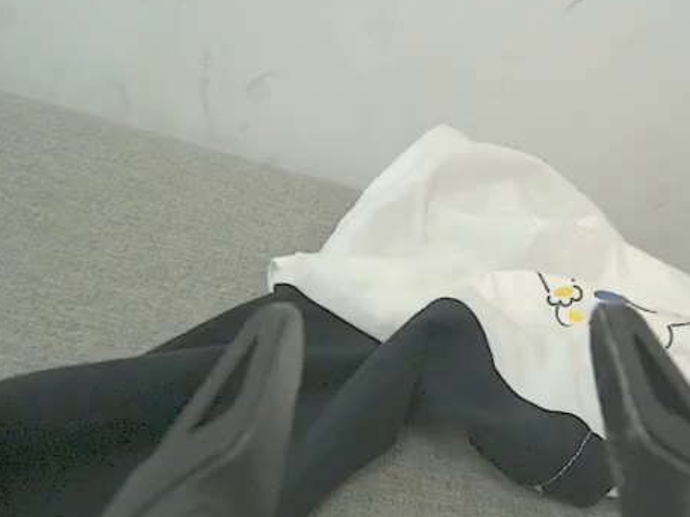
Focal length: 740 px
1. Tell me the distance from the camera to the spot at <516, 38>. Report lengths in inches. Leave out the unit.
20.5
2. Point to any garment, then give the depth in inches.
<477, 268>, 13.7 inches
